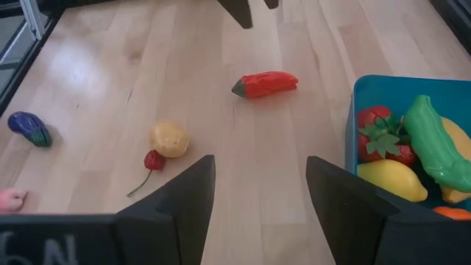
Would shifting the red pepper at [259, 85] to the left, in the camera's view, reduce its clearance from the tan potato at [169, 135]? Yes
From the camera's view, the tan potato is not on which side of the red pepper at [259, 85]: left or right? Right
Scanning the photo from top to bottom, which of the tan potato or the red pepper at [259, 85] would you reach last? The tan potato
